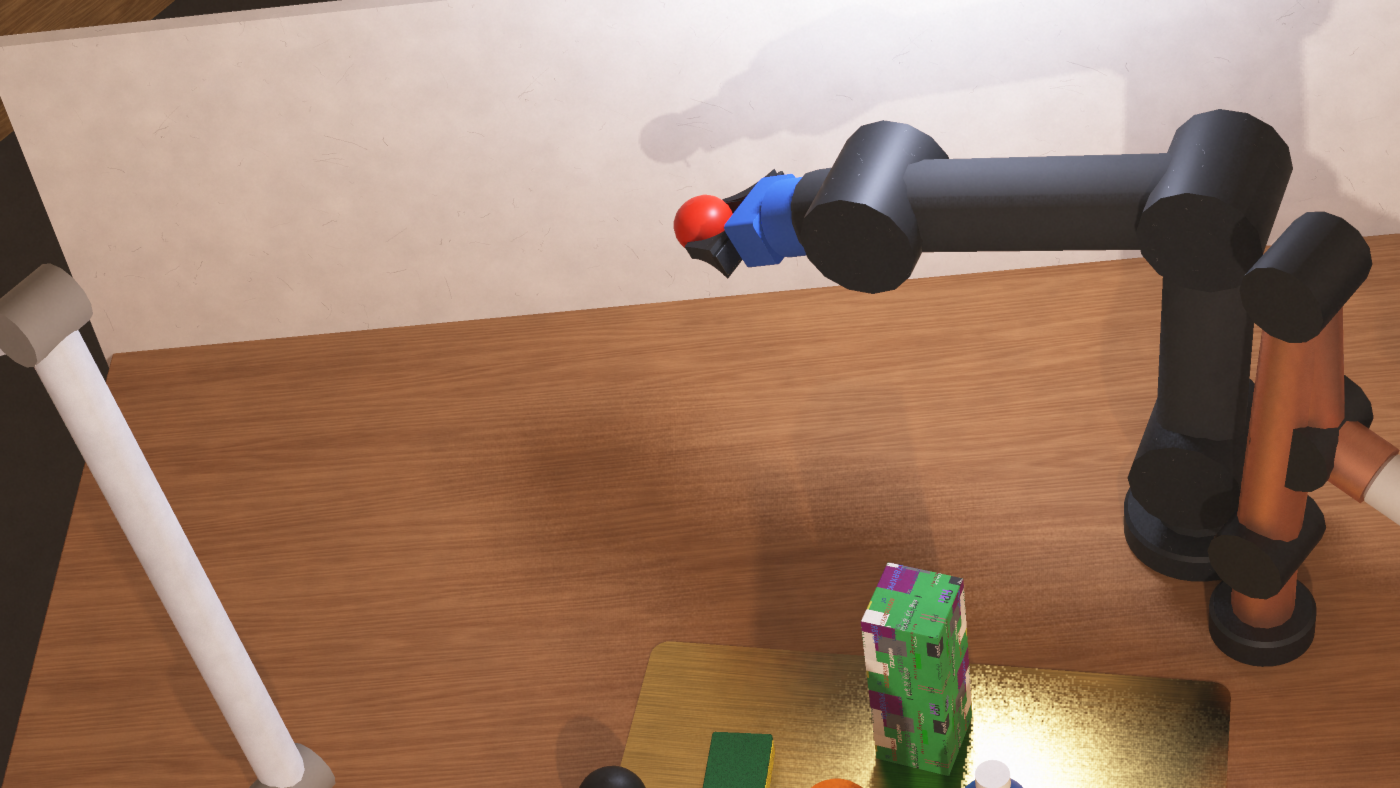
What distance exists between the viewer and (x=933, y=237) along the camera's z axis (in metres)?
2.14

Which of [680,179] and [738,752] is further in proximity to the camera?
[680,179]

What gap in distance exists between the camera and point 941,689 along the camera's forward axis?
2104mm

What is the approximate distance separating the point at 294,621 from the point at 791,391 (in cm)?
58.3

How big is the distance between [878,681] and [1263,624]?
0.38 meters

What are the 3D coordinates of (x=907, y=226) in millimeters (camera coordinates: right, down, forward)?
(185, -149, 2126)

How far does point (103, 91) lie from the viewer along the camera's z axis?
98.84 inches

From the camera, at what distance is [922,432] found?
2.52 m

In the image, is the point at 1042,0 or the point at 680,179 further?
the point at 680,179

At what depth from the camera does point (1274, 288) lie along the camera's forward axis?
192.2 centimetres

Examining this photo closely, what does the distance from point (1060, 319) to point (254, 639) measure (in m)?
0.93

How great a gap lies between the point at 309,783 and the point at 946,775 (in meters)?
0.58

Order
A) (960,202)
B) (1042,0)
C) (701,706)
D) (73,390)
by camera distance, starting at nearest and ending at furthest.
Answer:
1. (73,390)
2. (960,202)
3. (701,706)
4. (1042,0)

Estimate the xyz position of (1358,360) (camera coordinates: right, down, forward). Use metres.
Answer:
(0.693, -0.035, 2.515)

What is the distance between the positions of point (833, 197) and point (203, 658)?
2.227 feet

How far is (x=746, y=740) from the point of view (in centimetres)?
221.5

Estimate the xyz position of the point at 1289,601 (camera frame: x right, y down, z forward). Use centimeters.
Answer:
(54.6, 19.2, 221.4)

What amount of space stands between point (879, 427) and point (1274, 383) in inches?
23.58

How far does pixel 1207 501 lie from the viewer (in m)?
2.25

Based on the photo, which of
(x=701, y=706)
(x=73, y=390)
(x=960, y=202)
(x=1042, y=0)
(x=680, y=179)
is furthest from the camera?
(x=680, y=179)

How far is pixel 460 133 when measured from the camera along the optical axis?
8.367ft

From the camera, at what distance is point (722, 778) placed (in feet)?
7.17
